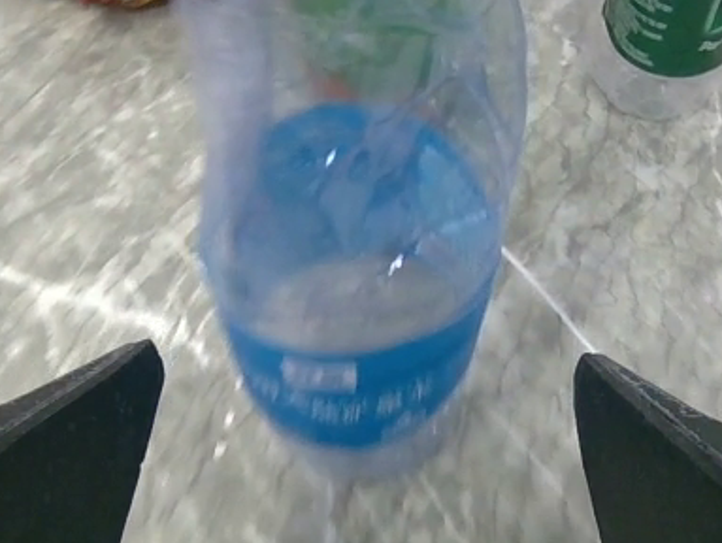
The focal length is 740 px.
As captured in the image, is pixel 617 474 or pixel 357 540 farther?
pixel 357 540

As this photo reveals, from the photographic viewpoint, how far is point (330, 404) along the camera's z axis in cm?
16.3

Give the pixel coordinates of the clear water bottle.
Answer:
(359, 296)

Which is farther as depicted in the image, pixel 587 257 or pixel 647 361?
pixel 587 257

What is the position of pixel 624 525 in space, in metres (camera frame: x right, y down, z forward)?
(0.043, 0.042, 0.118)

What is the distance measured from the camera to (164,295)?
27.7 cm

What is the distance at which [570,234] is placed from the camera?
27.9 centimetres

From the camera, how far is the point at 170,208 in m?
0.30

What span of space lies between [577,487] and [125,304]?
0.17 metres

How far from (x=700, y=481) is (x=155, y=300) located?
0.722 ft

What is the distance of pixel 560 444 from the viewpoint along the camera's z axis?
0.775 feet

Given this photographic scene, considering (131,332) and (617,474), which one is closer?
(617,474)

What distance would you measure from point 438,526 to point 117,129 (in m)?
0.21

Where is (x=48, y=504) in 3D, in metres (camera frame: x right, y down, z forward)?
(-0.044, 0.033, 0.106)

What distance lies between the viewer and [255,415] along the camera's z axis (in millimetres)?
249

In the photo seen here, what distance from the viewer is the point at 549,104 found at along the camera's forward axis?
316 millimetres

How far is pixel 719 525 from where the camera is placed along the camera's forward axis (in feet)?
0.28

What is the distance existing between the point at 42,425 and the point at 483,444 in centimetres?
16.2
